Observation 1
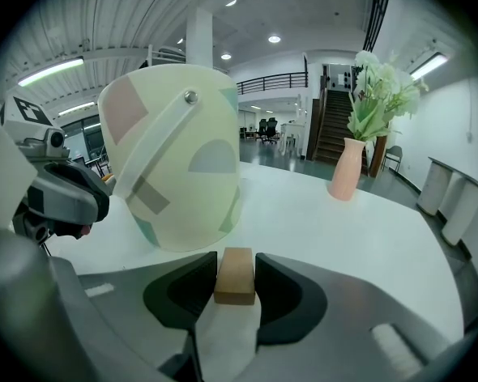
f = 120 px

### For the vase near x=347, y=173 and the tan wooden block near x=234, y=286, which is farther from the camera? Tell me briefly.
The vase.

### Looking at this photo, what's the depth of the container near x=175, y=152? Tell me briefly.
Estimated at 8.6 centimetres.

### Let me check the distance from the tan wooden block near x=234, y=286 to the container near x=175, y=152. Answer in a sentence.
They're about 11.4 centimetres apart.

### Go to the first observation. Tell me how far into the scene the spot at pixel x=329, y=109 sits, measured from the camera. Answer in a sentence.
The spot at pixel x=329, y=109 sits about 272.3 centimetres away.

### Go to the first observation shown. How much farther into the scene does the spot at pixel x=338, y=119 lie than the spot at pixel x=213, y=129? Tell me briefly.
Close to 239.6 centimetres.

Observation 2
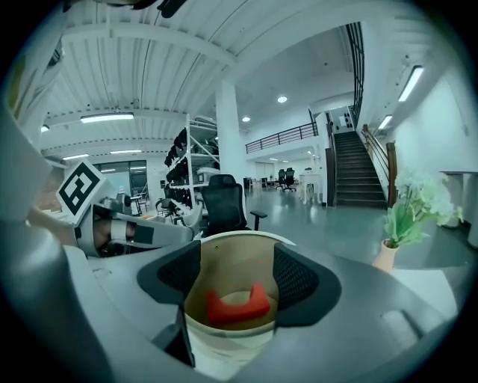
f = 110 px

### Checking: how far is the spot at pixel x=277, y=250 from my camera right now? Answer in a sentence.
The camera is 7.5 centimetres from the spot at pixel x=277, y=250.

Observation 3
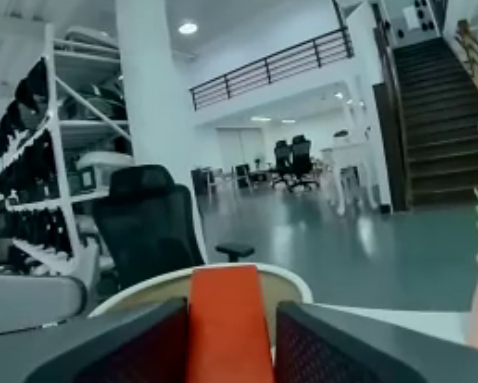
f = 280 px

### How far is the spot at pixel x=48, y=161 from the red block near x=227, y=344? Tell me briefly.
162.8 centimetres

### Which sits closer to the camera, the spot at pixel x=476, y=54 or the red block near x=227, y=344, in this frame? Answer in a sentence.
That's the red block near x=227, y=344.

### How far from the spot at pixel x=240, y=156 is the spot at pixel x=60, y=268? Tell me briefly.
Around 470.3 centimetres.

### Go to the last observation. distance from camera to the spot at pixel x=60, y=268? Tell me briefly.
Approximately 139.7 centimetres.

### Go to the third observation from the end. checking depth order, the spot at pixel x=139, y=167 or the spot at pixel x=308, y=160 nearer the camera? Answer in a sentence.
The spot at pixel x=139, y=167 is the nearer one.

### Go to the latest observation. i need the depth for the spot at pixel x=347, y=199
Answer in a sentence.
I'd say 324.9 centimetres.

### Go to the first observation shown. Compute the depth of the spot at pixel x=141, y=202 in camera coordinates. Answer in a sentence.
The depth is 9.8 centimetres.

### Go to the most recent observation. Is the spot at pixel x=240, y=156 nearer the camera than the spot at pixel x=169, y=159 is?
no

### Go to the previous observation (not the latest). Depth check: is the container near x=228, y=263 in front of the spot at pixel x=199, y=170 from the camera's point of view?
yes

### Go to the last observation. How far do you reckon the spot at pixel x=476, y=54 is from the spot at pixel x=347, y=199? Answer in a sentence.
I get 259.9 centimetres.

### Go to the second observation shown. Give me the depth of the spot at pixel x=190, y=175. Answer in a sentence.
It's about 137.5 centimetres away.

